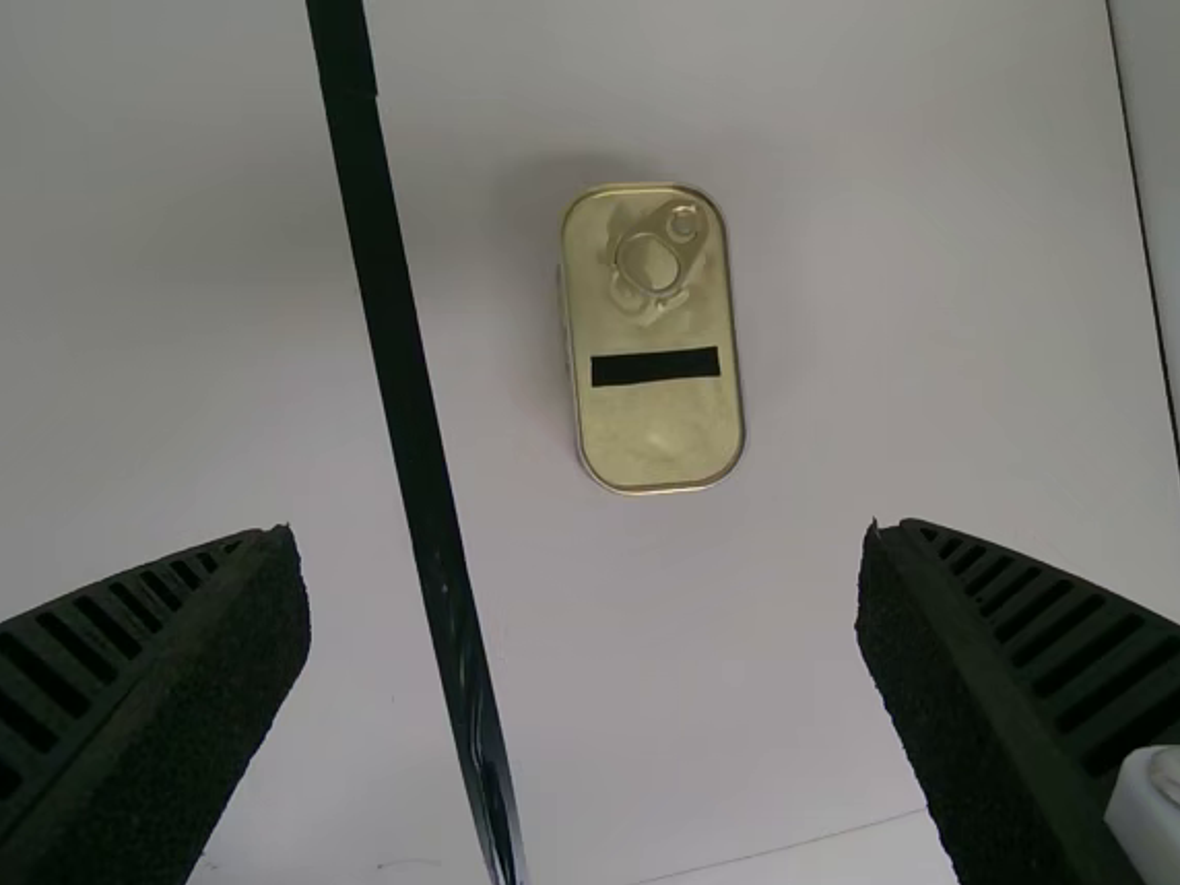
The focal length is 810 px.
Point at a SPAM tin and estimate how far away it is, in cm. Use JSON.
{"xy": [661, 434], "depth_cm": 26.7}
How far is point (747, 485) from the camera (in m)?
0.318
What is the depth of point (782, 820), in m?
0.322
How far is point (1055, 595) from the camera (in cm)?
9.2
